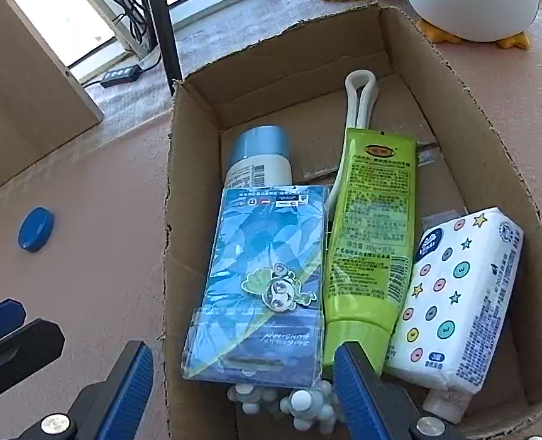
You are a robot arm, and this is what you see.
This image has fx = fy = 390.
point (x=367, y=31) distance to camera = 25.2 cm
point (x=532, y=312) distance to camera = 13.9 cm
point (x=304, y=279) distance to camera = 17.5 cm
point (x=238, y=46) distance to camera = 38.9 cm
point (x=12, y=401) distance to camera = 26.5 cm
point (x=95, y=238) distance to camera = 31.9 cm
